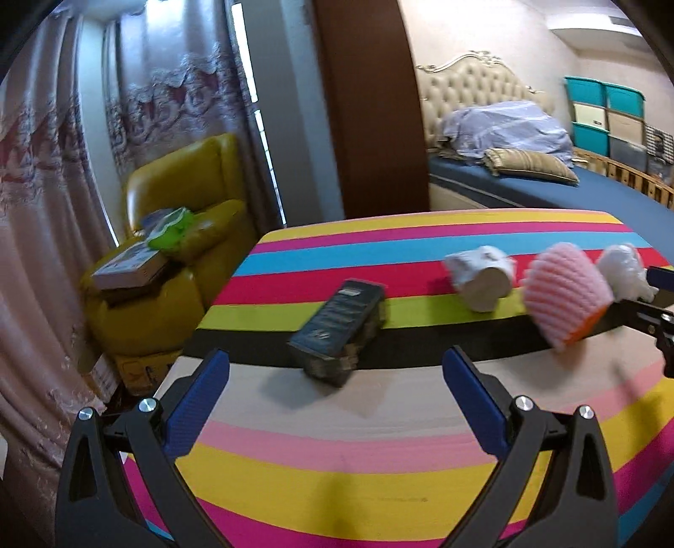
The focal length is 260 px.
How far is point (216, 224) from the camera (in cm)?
89.4
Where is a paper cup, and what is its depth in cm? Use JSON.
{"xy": [480, 279], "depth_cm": 20.3}
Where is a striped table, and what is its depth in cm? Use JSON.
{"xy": [378, 476], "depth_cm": 12.2}
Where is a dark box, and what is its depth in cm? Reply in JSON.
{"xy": [337, 329], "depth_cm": 18.6}
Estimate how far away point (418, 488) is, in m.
0.109
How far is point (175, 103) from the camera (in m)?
1.223
